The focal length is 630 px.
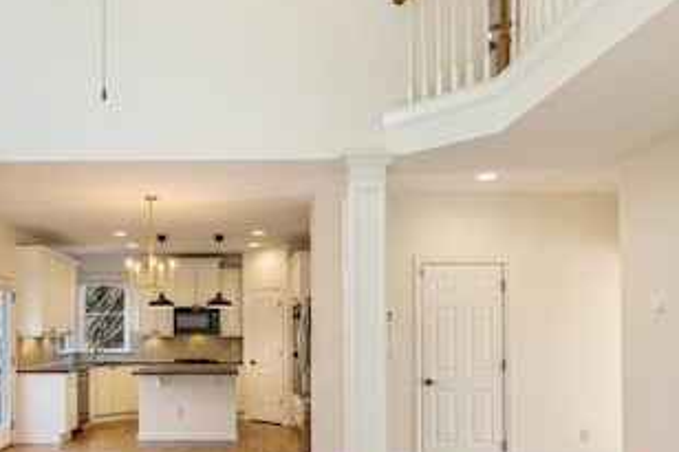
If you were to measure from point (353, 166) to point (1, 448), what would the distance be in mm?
5102

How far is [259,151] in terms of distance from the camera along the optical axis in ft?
16.2

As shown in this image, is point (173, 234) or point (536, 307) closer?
point (536, 307)

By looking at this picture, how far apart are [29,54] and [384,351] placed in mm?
3558

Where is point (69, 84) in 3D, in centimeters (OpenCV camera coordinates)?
(-207, -108, 470)

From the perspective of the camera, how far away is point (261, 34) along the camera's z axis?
5.02 metres

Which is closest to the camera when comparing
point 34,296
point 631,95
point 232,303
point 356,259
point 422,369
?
point 631,95

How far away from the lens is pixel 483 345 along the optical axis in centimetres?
632

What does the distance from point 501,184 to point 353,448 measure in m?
2.88

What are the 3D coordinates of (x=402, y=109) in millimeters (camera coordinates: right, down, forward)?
(422, -839, 5014)

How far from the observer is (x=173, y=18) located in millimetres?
4900

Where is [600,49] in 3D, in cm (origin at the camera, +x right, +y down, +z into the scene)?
(125, -84, 357)

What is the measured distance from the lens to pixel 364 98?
512 cm

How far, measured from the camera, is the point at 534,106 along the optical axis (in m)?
4.22

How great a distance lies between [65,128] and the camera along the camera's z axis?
4.66m

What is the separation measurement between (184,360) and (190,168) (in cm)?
566

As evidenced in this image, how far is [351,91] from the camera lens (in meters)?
5.11

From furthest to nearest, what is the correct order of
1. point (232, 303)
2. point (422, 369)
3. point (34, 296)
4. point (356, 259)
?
point (232, 303) > point (34, 296) > point (422, 369) > point (356, 259)

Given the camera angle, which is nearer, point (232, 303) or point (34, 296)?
point (34, 296)

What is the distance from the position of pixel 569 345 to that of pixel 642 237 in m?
1.49

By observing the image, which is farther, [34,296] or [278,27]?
[34,296]

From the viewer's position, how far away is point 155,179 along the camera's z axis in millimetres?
5348

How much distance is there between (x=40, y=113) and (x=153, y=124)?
87cm
